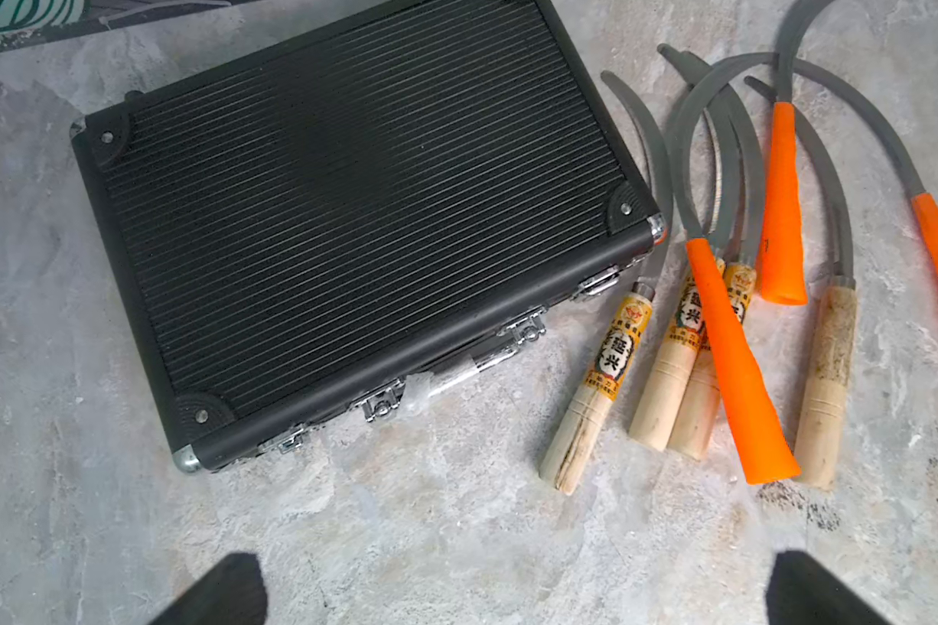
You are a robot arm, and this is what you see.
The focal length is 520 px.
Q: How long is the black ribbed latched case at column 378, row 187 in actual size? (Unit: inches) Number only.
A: 11.5
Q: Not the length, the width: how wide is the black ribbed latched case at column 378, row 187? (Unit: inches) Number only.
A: 8.1
